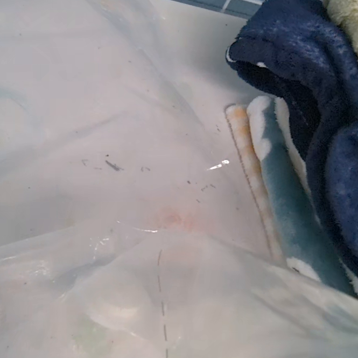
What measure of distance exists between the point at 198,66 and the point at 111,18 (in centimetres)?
10.9

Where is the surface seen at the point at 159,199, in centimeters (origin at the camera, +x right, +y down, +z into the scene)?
(-1.7, 1.8, 31.9)

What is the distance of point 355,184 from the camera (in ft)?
0.789

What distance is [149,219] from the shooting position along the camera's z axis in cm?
30.7

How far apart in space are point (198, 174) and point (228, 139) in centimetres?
6.5

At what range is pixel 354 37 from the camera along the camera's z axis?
250mm

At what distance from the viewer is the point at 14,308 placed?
236 mm

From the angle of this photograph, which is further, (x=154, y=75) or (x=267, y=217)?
(x=154, y=75)

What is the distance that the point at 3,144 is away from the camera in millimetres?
284

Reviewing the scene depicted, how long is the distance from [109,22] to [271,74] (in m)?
0.192

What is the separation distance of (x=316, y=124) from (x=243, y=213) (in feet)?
0.341

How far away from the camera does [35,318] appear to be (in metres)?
0.238

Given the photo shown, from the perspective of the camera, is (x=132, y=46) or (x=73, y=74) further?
(x=132, y=46)

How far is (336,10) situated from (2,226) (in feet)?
0.924

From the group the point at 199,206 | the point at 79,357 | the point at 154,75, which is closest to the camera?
the point at 79,357

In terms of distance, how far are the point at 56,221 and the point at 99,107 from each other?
11.5 cm

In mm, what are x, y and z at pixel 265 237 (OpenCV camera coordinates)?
(84, 54, 349)

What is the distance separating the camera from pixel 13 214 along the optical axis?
0.263 metres

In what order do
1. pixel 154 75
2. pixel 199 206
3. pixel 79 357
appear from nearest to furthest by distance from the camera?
pixel 79 357, pixel 199 206, pixel 154 75

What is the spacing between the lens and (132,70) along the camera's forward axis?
377 millimetres

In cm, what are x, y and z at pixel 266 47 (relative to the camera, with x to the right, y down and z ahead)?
(6.8, -9.5, 28.2)

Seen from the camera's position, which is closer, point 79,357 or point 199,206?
point 79,357

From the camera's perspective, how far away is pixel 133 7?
0.428 metres
